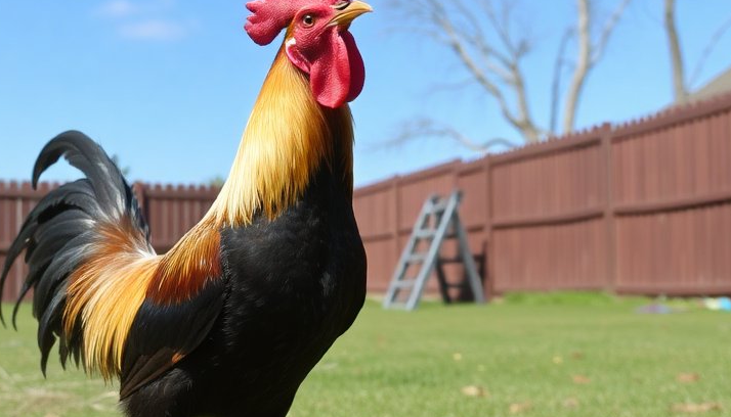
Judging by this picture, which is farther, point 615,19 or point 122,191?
point 615,19

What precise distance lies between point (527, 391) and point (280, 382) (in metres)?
3.73

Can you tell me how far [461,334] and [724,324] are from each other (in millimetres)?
3207

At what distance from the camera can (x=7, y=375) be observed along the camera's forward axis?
5.77 metres

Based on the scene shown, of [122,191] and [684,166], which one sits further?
[684,166]

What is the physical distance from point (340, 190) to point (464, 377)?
4.30m

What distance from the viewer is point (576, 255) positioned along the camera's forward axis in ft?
52.5

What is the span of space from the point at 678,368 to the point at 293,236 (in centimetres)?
542

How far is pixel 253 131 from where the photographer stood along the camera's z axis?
2060 millimetres

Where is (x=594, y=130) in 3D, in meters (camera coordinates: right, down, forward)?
(4.19, -1.44, 15.82)

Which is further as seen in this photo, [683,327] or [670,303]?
[670,303]

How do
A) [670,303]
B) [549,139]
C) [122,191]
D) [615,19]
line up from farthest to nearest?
[615,19] → [549,139] → [670,303] → [122,191]

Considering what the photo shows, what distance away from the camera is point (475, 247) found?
1829cm

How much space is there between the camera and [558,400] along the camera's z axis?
196 inches

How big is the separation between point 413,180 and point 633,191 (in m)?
6.50

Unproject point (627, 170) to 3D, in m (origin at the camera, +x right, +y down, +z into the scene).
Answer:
(4.57, -0.66, 15.14)

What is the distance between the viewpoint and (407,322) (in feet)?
39.9

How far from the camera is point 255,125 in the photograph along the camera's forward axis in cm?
207

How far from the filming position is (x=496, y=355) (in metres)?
7.46

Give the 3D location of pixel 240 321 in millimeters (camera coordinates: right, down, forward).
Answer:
(-280, 252, 1750)

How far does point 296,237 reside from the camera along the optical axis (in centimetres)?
181

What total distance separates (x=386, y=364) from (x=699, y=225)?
28.9 feet

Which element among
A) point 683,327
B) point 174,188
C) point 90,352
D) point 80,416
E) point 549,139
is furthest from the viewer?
point 174,188
